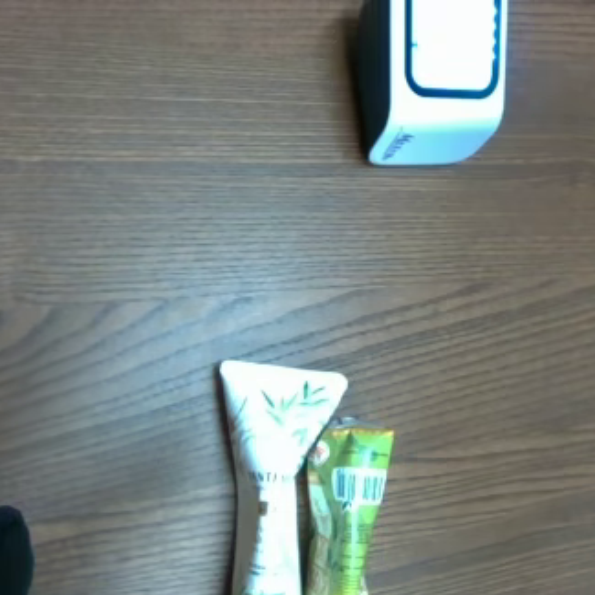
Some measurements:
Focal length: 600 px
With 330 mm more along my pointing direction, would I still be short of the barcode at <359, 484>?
nope
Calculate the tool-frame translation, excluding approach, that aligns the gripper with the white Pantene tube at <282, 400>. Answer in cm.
3.0 cm left; 12.1 cm down
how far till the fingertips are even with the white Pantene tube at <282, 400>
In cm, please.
roughly 23.0 cm
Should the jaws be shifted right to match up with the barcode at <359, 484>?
yep
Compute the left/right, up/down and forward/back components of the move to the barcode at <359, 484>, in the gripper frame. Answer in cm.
1.5 cm right; 14.9 cm down; 18.8 cm forward
